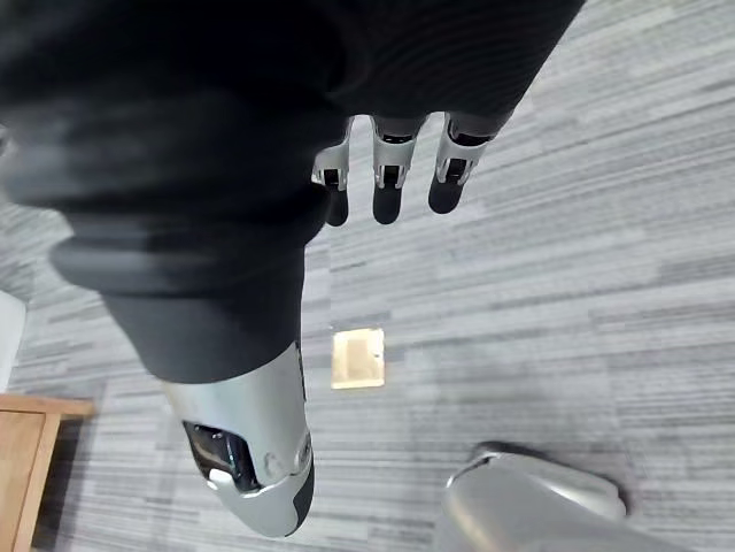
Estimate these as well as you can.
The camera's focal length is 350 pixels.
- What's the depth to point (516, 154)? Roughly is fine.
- around 67cm
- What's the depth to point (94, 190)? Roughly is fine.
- around 4cm
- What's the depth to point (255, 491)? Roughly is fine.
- around 8cm
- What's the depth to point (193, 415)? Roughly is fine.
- around 7cm
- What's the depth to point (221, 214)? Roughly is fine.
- around 5cm
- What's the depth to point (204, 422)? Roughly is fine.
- around 8cm
